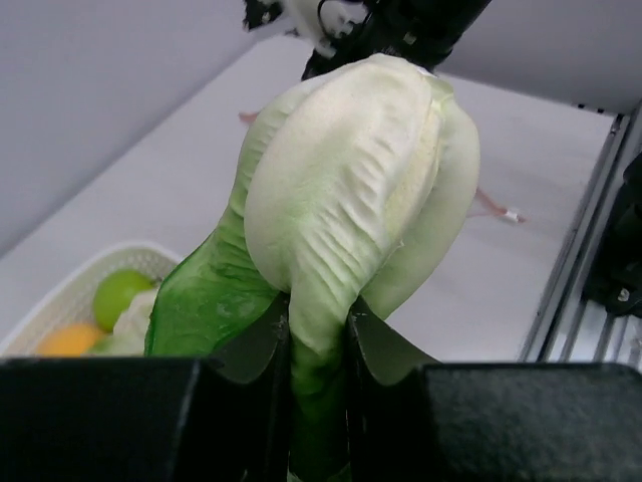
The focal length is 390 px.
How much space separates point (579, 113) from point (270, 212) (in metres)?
0.68

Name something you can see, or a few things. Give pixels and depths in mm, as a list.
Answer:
- lettuce [351,191]: 113 mm

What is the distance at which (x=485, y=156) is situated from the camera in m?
0.58

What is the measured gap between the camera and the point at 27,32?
524 millimetres

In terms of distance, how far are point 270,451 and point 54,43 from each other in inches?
26.74

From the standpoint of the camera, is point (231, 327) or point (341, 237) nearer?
point (341, 237)

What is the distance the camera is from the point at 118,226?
59.8 centimetres

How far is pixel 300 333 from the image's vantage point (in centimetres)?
10.5

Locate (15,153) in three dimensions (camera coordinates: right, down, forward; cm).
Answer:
(-44.0, -11.9, 57.0)

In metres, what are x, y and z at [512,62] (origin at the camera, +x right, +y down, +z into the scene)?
(0.347, -0.310, 0.700)

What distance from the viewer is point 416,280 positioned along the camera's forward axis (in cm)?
14.1

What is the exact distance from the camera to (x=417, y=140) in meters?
0.12

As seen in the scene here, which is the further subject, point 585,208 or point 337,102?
point 585,208

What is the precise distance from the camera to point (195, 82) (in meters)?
0.78

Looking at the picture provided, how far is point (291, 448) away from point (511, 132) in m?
0.62

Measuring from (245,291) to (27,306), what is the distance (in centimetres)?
54.4

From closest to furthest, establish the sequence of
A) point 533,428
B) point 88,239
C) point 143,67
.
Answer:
point 533,428
point 88,239
point 143,67

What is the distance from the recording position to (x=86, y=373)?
0.03 m
